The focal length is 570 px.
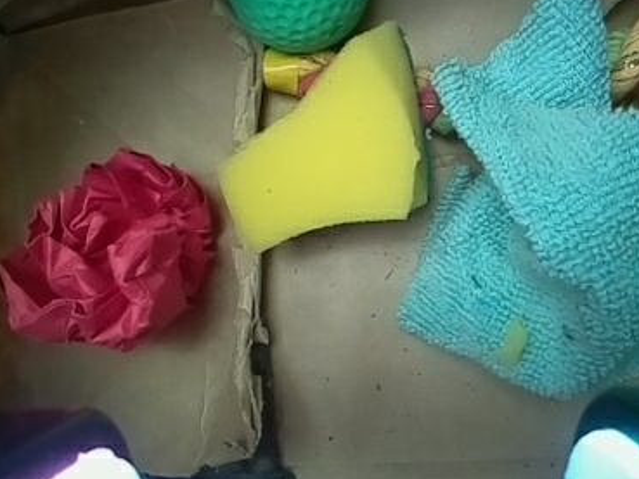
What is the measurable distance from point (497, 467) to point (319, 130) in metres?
0.112

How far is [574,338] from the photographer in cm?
13.4

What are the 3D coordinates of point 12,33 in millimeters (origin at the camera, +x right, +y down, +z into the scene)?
(-104, -70, 190)

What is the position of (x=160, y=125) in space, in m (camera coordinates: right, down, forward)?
(-0.050, -0.036, 0.179)

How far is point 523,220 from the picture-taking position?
11.8cm

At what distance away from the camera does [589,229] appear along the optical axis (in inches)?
4.57

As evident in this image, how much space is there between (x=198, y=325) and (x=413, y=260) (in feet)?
0.230

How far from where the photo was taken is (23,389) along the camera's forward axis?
19.6cm

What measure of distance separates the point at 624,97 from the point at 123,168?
0.432ft

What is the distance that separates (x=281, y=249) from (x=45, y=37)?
107 mm

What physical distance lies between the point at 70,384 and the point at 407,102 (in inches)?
5.78

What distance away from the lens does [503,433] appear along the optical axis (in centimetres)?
16.6

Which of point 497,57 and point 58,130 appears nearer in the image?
point 497,57

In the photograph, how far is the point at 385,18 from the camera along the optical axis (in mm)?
167

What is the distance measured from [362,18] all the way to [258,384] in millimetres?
114

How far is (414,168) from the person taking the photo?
0.134m

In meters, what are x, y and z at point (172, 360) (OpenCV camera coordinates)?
(-0.048, 0.039, 0.184)

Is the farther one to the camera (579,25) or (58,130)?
(58,130)

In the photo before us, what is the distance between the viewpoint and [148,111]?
7.08 inches

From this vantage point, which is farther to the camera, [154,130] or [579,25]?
[154,130]

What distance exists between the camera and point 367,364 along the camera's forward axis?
17.4 centimetres
